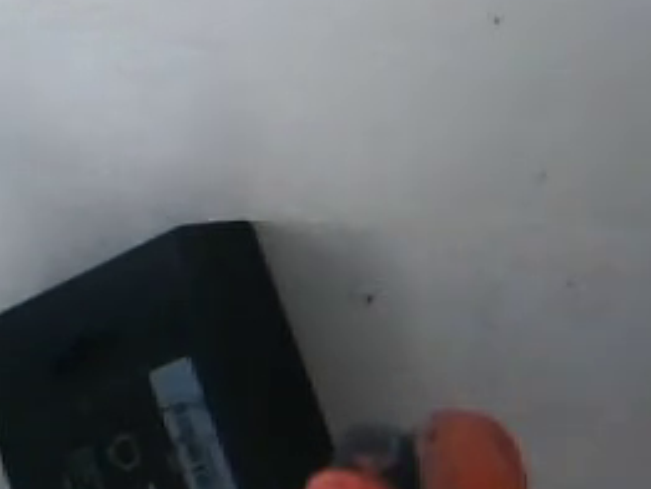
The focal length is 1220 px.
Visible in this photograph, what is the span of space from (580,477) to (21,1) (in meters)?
0.15

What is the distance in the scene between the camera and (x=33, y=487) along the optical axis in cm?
22.6

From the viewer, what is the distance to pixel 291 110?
225 mm

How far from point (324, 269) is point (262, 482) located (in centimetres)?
4.1

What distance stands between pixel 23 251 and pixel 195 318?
6.3 centimetres

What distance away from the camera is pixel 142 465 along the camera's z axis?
0.703ft

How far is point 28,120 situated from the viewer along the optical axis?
254mm

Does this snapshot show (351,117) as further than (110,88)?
No

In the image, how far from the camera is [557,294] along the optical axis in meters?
0.20

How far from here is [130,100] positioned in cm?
24.1

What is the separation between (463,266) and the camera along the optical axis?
21.0 centimetres

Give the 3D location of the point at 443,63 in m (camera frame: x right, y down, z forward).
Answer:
(0.020, -0.032, 0.210)

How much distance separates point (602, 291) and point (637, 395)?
0.02m

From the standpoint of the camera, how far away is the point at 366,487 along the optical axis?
101 mm

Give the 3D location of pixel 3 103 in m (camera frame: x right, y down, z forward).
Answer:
(-0.066, -0.029, 0.257)

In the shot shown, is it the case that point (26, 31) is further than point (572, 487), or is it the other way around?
point (26, 31)

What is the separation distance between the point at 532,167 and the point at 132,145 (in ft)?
0.27

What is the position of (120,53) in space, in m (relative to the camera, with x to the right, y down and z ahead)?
(-0.040, -0.038, 0.242)

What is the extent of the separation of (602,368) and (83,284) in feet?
0.30

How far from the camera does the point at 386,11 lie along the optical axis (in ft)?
0.71
